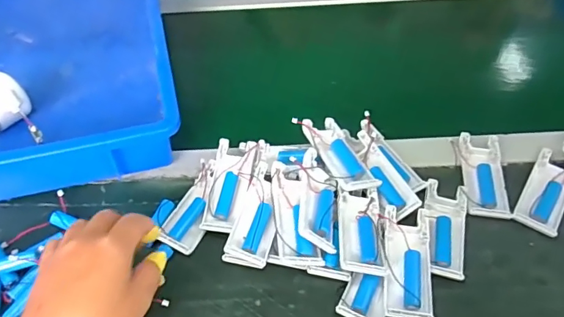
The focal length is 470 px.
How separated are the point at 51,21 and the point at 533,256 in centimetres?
69.8

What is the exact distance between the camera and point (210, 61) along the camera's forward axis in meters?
0.867

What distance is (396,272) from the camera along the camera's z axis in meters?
0.419

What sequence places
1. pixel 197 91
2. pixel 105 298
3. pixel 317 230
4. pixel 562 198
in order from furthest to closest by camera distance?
pixel 197 91, pixel 562 198, pixel 317 230, pixel 105 298

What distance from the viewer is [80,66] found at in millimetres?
618

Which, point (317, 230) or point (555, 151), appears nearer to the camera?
point (317, 230)

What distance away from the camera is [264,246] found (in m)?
0.431

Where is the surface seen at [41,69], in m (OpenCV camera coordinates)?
(-0.321, -0.118, 0.607)

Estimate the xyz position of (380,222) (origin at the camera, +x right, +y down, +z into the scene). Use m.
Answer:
(0.091, 0.060, 0.445)

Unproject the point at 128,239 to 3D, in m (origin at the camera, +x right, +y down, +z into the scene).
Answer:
(-0.110, 0.058, 0.333)

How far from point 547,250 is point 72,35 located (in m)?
0.654

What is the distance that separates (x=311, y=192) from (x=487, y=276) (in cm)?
17.3

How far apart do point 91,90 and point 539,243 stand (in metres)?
0.529

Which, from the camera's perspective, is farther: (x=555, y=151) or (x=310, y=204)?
(x=555, y=151)

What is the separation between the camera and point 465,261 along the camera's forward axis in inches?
17.24

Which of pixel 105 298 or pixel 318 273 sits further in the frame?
pixel 318 273

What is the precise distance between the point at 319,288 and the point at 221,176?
0.487 ft

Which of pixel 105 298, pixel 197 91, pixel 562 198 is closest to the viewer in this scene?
pixel 105 298

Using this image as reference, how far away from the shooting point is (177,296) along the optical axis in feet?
1.367

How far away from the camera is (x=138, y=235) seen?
34.9cm

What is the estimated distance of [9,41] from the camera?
645 millimetres

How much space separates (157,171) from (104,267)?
0.209 meters

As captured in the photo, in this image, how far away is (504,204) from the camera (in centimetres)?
47.5
